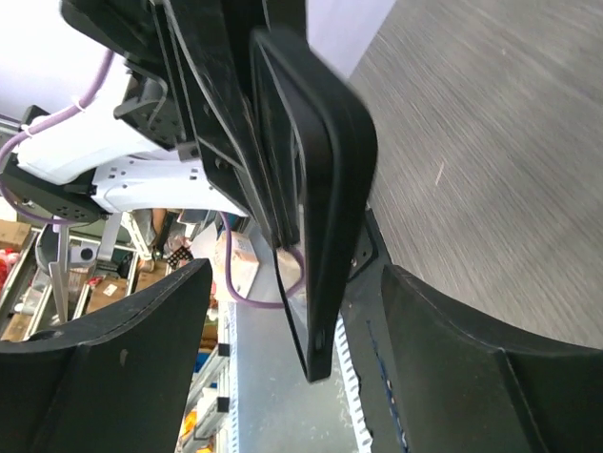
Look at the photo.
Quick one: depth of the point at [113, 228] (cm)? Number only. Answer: 78.9
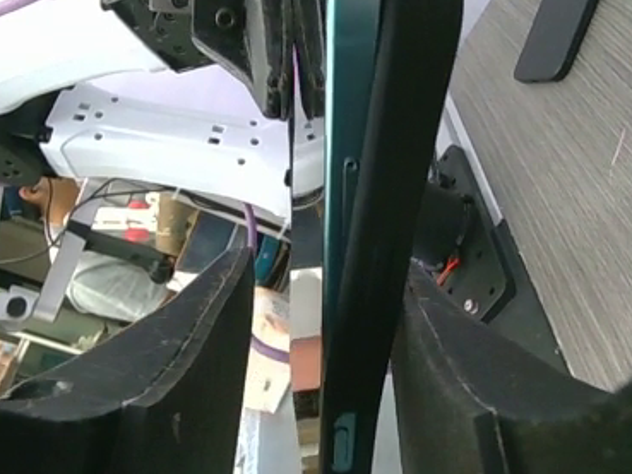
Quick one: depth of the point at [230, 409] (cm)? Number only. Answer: 12.1
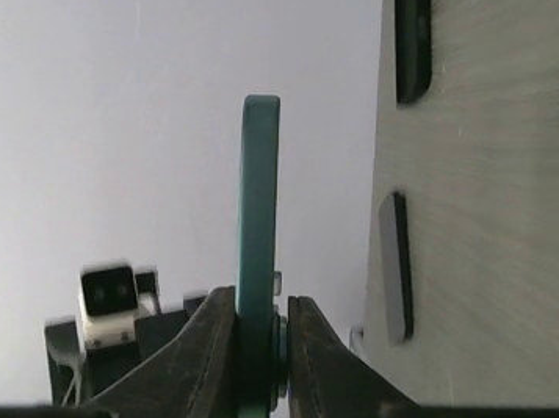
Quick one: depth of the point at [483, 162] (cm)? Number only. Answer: 40.5
